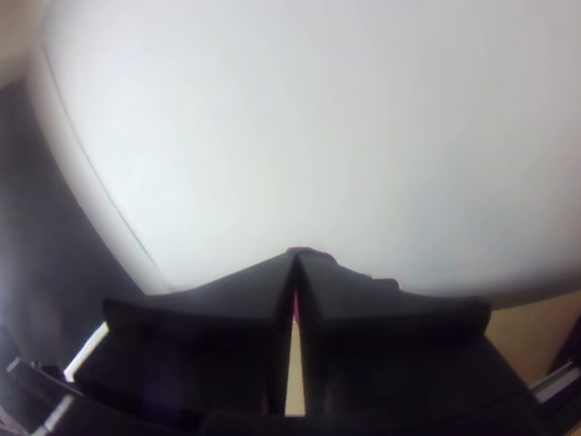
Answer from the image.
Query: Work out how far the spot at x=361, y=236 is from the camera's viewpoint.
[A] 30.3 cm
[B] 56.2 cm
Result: B
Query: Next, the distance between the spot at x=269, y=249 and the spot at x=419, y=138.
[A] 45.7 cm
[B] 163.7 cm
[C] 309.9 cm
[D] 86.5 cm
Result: A
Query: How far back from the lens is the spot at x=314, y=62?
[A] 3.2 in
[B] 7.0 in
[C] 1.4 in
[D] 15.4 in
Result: D
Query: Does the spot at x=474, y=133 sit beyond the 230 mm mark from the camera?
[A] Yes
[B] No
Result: A
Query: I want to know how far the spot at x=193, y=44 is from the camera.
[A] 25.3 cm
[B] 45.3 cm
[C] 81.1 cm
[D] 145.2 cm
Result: B
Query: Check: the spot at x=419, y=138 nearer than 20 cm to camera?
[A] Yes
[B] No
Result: B
